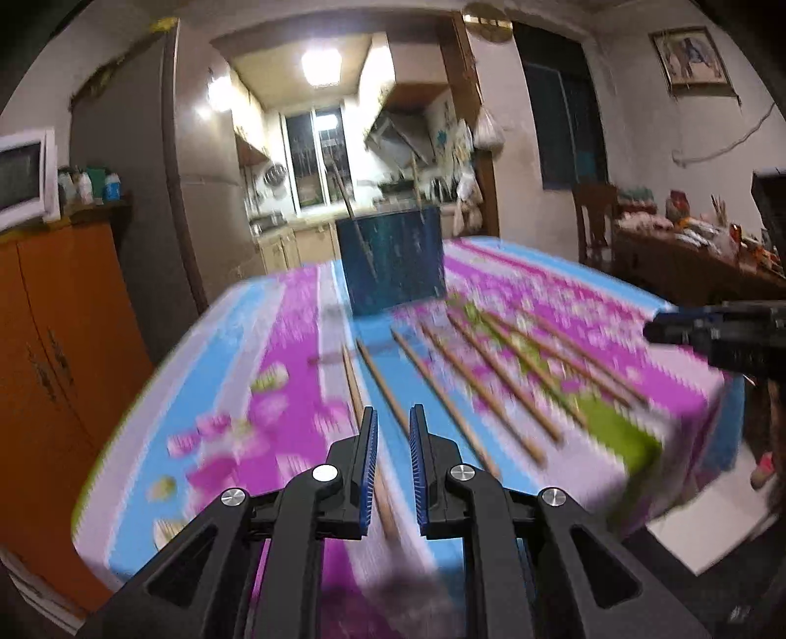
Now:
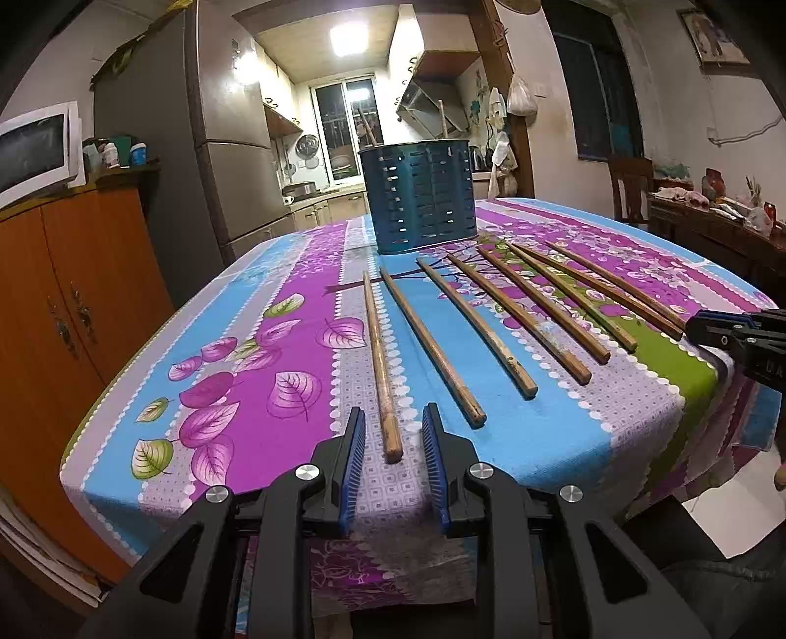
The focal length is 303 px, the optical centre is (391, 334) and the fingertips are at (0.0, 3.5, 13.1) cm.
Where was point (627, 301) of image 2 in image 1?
[585, 373]
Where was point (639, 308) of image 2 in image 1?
[596, 381]
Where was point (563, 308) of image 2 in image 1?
[527, 389]
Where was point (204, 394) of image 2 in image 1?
[210, 478]
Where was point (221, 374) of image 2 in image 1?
[224, 460]
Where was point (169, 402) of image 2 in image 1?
[177, 482]
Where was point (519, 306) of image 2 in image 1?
[488, 388]
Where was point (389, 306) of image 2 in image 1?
[371, 391]
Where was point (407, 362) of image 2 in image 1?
[392, 452]
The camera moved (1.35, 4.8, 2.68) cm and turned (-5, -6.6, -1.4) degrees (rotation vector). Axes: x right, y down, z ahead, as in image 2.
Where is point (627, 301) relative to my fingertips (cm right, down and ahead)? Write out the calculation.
Match in image 1: (585, 373)
Lens distortion: too large to triangulate
Depth ≈ 18.6 cm
Right of the camera ≈ 18.7 cm
Down from the camera ≈ -2.7 cm
From the fingertips = (right, down, depth) − fingertips = (18.7, -2.7, 18.6) − (0.0, 3.5, 13.1) = (18.7, -6.2, 5.5) cm
Would closing now pinch that exact spot? no
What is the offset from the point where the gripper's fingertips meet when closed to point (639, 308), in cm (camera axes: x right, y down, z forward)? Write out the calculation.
Match in image 1: (596, 381)
Lens distortion: too large to triangulate
Depth ≈ 17.3 cm
Right of the camera ≈ 19.0 cm
Down from the camera ≈ -2.0 cm
From the fingertips = (right, down, depth) − fingertips = (19.0, -2.0, 17.3) − (0.0, 3.5, 13.1) = (19.0, -5.5, 4.2) cm
Would closing now pinch that exact spot? no
